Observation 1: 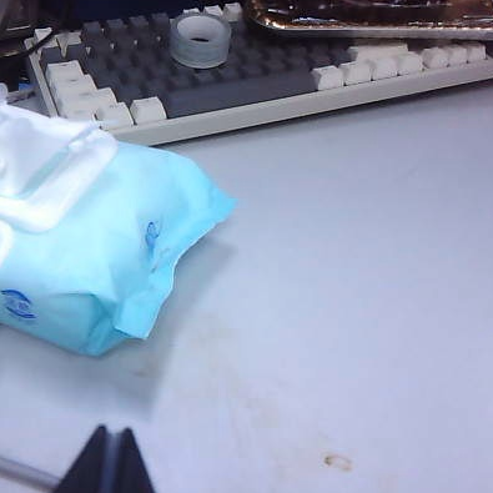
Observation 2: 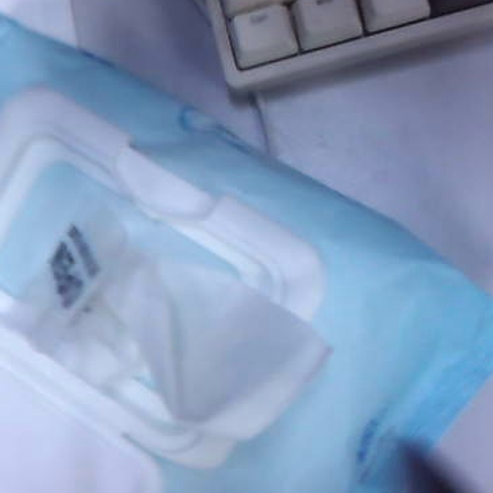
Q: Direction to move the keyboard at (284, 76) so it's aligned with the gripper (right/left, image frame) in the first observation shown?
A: left
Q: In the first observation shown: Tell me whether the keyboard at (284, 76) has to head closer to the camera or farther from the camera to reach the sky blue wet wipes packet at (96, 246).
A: closer
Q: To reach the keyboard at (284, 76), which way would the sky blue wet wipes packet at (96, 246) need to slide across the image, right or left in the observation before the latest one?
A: right
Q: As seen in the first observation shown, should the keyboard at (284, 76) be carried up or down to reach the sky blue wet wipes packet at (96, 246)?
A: down
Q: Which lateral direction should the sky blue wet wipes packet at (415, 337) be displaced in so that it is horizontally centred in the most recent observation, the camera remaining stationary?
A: left
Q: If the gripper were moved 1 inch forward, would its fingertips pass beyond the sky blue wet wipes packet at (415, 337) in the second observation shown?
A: no
